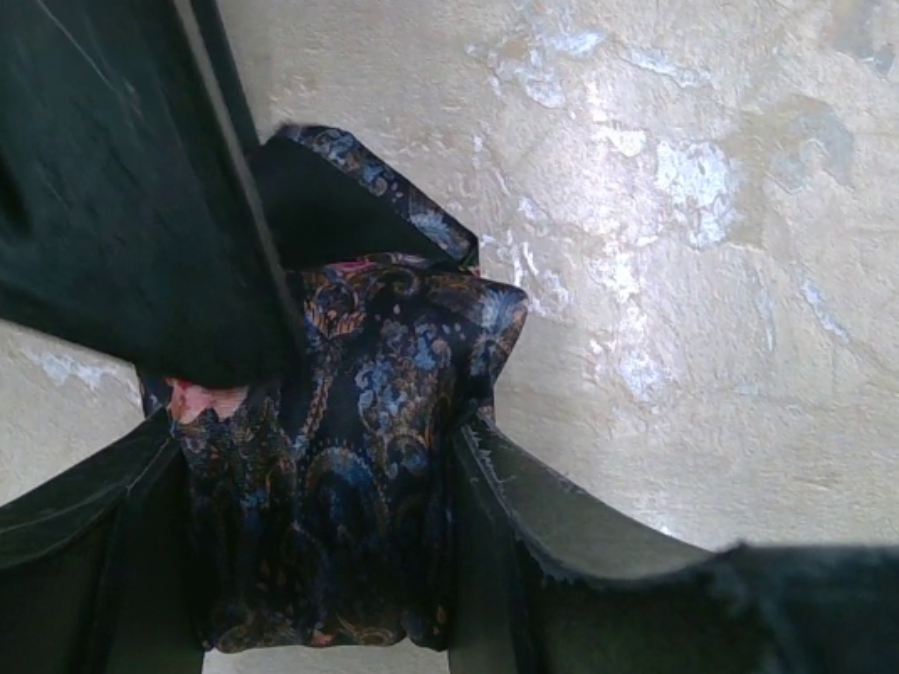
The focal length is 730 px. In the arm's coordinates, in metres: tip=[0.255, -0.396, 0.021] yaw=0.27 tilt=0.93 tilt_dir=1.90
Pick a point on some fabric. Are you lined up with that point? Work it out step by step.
Fabric: pixel (320, 505)
Where the gripper would land if lowered vertically: (331, 392)
Error right in the picture ≈ 0.003 m
Error up in the picture ≈ -0.013 m
Picture right, in the arm's axes = (cos(yaw), sin(yaw)) = (cos(0.27), sin(0.27)) = (0.964, 0.267)
Picture up, in the arm's axes = (-sin(yaw), cos(yaw)) = (-0.267, 0.964)
Move = error right × picture right + error up × picture up = 0.003 × (0.964, 0.267) + (-0.013) × (-0.267, 0.964) = (0.006, -0.012) m
Target = tip + move = (0.255, -0.396) + (0.006, -0.012) = (0.261, -0.408) m
Length of the move = √(0.006² + (-0.012)²) = 0.013 m
Lined up (within 0.02 m)? 0.013 < 0.02, so yes
